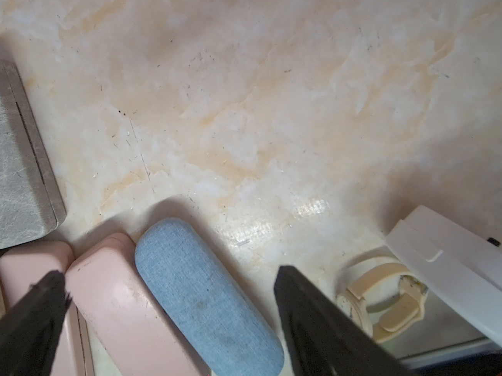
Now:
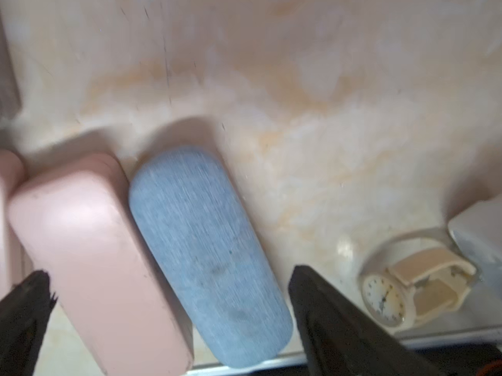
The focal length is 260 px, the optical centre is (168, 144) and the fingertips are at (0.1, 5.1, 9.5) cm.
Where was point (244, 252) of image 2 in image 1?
[218, 288]
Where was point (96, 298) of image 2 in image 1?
[127, 341]
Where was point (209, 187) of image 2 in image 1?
[182, 245]
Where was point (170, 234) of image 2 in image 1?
[163, 282]
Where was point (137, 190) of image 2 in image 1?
[137, 254]
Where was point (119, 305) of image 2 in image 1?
[143, 344]
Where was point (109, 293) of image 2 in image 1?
[135, 335]
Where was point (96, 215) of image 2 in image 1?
[116, 276]
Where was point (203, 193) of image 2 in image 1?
[178, 249]
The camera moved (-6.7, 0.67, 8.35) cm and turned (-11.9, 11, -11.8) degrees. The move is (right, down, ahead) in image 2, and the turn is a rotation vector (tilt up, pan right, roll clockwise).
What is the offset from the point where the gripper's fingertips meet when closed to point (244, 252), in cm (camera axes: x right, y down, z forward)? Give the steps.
In image 1: (218, 288)
Lens distortion: small
Without the rotation = (218, 288) rotated by (11.9, -11, 11.8) degrees = (143, 225)
Disparity in x = 143 - 244 = -101 px
Pixels from centre = 143 - 168 = -25 px
Depth = (focal length * move right - pixels from centre * move ahead) / disparity = (260 * (-6.7) - (-25) * 8.35) / (-101) = (-1742 - (-208.75)) / (-101) = -1533.25 / (-101) = 15.2 cm
Right of the camera: about 4.4 cm
Down from the camera: about 5.9 cm
Offset = (right, down, depth) - fingertips = (4.4, 5.9, 15.2) - (0.1, 5.1, 9.5) = (4.3, 0.8, 5.7) cm
Between the fingers? no
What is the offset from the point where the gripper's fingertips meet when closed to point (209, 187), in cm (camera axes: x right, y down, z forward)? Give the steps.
In image 1: (182, 245)
Lens distortion: small
Without the rotation = (182, 245) rotated by (11.9, -11, 11.8) degrees = (118, 184)
Disparity in x = 118 - 209 = -91 px
Pixels from centre = 118 - 168 = -50 px
Depth = (focal length * move right - pixels from centre * move ahead) / disparity = (260 * (-6.7) - (-50) * 8.35) / (-91) = (-1742 - (-417.5)) / (-91) = -1324.5 / (-91) = 14.6 cm
Right of the camera = (x - centre x) * depth / focal length = (209 - 168) * 14.6 / 260 = 2.3 cm
Down from the camera = (y - centre y) * depth / focal length = (187 - 144) * 14.6 / 260 = 2.4 cm
Offset = (right, down, depth) - fingertips = (2.3, 2.4, 14.6) - (0.1, 5.1, 9.5) = (2.2, -2.7, 5.1) cm
Between the fingers? no
